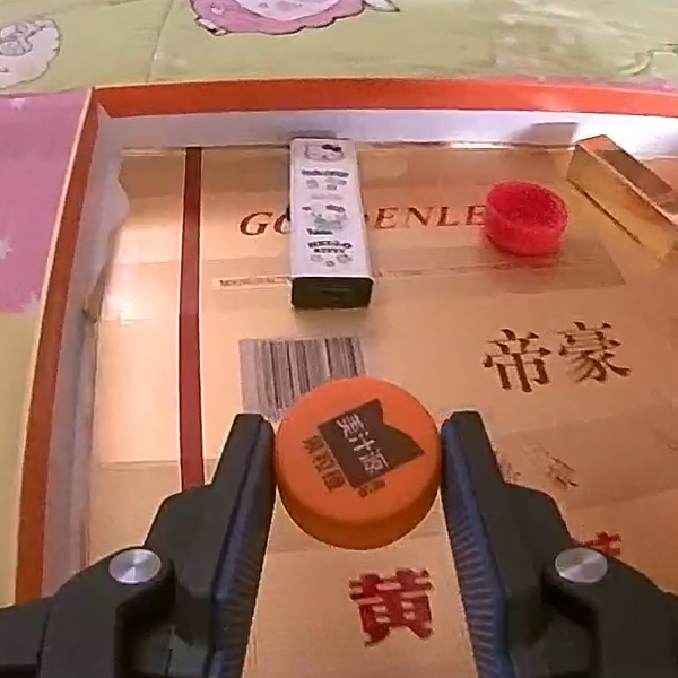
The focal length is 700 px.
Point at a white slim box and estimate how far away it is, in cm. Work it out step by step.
Position in the image: (327, 222)
Edges: (289, 224), (365, 223)
Size in pixels = √((365 − 289)² + (224 − 223)²) = 76 px
Real size ≈ 2.5 cm
Depth = focal length × real size / size in pixels = 700 × 2.5 / 76 = 23.0 cm
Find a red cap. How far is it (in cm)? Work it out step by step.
Position in the image: (526, 215)
Edges: (483, 210), (566, 231)
Size in pixels = √((566 − 483)² + (231 − 210)²) = 86 px
Real size ≈ 3.1 cm
Depth = focal length × real size / size in pixels = 700 × 3.1 / 86 = 25.2 cm
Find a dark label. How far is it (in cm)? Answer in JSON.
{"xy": [355, 463], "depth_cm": 11.4}
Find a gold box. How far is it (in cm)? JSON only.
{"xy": [633, 197], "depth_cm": 25.1}
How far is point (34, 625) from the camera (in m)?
0.070
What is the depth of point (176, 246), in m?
0.232
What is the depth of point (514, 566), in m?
0.080
